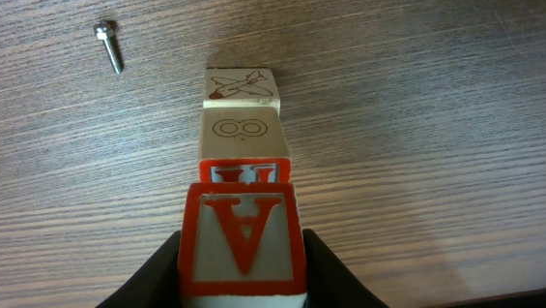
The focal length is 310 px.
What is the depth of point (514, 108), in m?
0.17
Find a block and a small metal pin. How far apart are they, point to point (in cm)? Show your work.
Block: at (242, 251), depth ≈ 7.6 cm
Small metal pin: at (104, 31), depth ≈ 12.5 cm
Difference across the image ≈ 8.9 cm
Depth difference = 12.5 - 7.6 = 4.9 cm
Straight-line distance = √(difference across the image² + depth difference²) = √(8.9² + 4.9²) = 10.2 cm
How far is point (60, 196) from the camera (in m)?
0.18
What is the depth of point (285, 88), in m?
0.15
